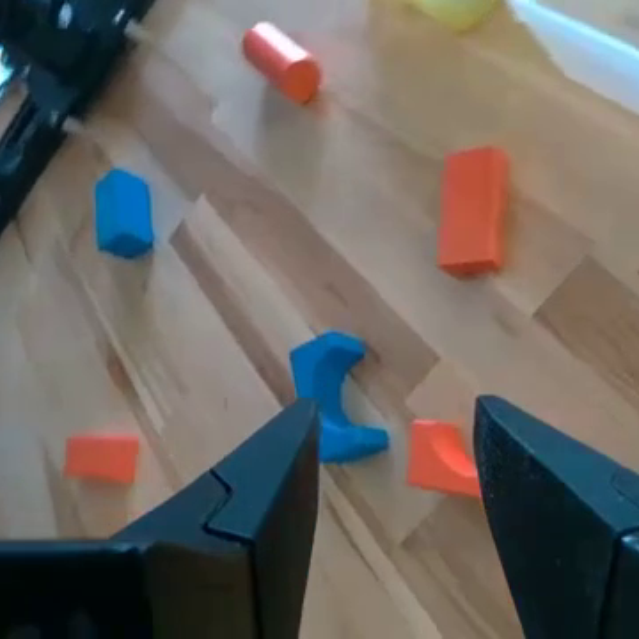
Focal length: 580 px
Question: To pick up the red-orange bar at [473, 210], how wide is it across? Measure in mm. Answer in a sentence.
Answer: To fit around the red-orange bar at [473, 210], the fingers should spread 33 millimeters.

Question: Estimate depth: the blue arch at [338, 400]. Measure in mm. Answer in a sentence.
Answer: The range from the camera to the blue arch at [338, 400] is 313 millimeters.

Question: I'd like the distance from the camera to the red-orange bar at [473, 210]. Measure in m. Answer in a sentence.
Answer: Relative to the camera, the red-orange bar at [473, 210] sits at a depth of 0.286 meters.

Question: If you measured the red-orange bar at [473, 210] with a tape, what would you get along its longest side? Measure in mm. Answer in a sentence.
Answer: Tip to tip, the red-orange bar at [473, 210] measures about 66 millimeters.

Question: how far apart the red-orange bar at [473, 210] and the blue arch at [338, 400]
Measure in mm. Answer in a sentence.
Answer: The red-orange bar at [473, 210] and the blue arch at [338, 400] are 122 millimeters apart.

